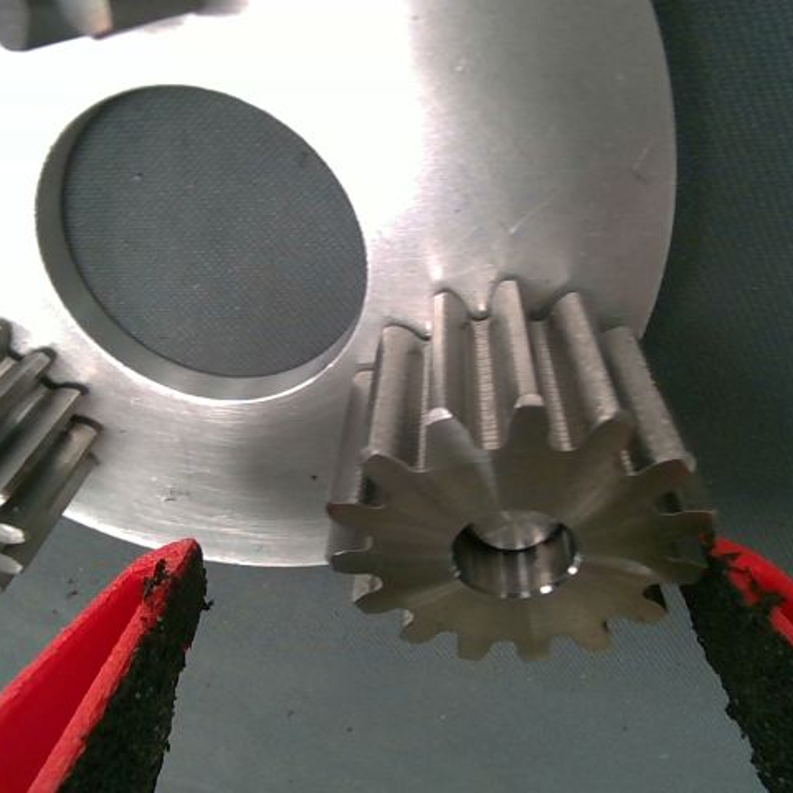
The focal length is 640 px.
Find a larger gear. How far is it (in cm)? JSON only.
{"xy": [516, 471], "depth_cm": 7.4}
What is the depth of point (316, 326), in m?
0.11
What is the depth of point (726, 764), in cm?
18.0
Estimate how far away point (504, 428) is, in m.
0.07
